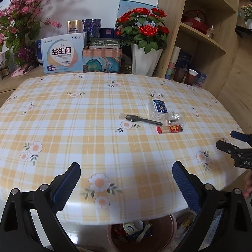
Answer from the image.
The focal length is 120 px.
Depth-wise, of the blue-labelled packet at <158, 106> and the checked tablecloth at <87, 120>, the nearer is the checked tablecloth.
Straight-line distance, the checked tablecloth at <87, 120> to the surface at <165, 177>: 23 centimeters.
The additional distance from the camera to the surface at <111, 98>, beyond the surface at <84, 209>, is 23 centimeters.
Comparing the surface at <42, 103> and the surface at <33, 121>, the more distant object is the surface at <42, 103>.
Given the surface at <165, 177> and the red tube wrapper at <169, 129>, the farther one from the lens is the red tube wrapper at <169, 129>.
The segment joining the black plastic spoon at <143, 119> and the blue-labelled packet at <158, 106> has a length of 7 centimeters.
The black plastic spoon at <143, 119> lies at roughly 33 centimeters from the camera.
